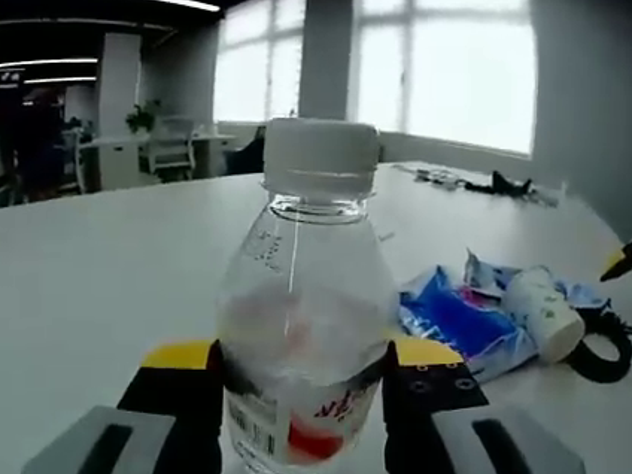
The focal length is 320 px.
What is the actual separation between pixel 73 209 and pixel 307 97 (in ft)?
9.943

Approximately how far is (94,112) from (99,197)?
5280 millimetres

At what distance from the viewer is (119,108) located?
4259 millimetres

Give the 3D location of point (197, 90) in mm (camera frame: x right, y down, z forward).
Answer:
(-1879, -2328, 4400)

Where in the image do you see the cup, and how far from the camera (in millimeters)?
(540, 312), 227 millimeters

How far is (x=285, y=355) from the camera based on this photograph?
0.261ft

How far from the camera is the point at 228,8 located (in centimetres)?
361.6

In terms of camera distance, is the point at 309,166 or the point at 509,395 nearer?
the point at 309,166

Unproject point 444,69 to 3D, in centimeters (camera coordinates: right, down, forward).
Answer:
(110.5, -135.7, 220.6)

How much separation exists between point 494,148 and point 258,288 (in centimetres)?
258.0

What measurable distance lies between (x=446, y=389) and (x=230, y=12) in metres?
5.045

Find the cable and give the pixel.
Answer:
(598,349)

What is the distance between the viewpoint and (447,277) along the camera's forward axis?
1.037 ft

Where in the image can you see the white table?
(54,301)

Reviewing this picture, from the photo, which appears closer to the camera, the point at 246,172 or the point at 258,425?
the point at 258,425

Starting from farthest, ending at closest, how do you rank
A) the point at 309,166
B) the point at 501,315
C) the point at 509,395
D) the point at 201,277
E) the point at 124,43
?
the point at 124,43
the point at 201,277
the point at 501,315
the point at 509,395
the point at 309,166

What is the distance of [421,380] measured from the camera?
0.080m

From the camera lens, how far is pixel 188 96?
180.93 inches

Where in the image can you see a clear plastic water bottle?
[301,312]

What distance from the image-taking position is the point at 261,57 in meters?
3.469

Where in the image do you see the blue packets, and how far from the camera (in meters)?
(455,321), 0.264 meters

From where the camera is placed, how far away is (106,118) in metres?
4.143
